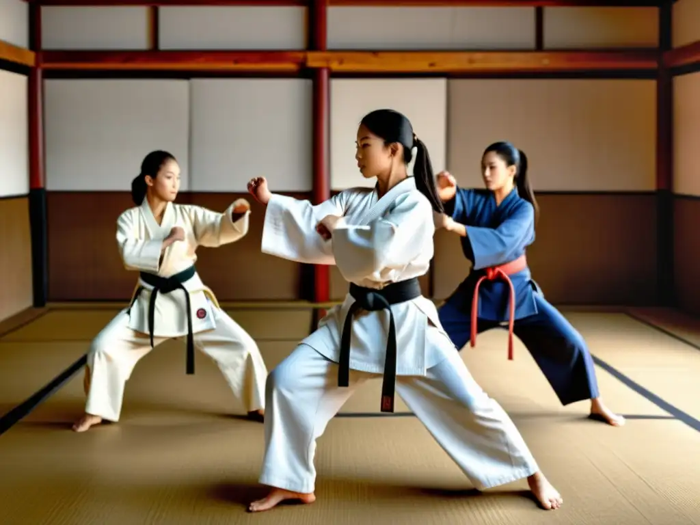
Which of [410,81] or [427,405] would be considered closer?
[427,405]

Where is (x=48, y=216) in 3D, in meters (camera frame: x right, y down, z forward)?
(-2.38, -0.36, 6.75)

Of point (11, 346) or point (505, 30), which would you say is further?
point (505, 30)

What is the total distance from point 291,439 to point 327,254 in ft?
1.89

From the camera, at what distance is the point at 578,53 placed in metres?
6.48

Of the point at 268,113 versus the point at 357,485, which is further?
the point at 268,113

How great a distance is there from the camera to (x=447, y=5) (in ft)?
21.7

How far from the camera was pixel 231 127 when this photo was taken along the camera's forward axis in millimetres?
6742

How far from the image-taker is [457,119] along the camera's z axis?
6.68 m

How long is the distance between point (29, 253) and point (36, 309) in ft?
1.45

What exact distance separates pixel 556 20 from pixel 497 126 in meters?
0.92

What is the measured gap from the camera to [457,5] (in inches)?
261

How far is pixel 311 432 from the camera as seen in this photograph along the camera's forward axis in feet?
8.54

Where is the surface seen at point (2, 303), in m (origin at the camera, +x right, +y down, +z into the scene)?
(-2.42, 0.28, 5.95)

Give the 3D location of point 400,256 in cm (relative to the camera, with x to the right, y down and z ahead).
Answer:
(15, -2, 248)

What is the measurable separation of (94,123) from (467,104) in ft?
9.59

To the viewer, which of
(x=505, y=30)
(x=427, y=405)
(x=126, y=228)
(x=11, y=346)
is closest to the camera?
(x=427, y=405)

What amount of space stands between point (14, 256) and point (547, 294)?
4.09 metres

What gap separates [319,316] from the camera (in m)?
6.15

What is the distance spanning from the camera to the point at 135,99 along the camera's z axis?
6688 millimetres

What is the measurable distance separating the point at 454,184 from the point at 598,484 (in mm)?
1394

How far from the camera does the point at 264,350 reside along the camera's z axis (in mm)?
4953

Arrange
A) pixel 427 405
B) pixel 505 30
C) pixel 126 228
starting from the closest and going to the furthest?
pixel 427 405 < pixel 126 228 < pixel 505 30
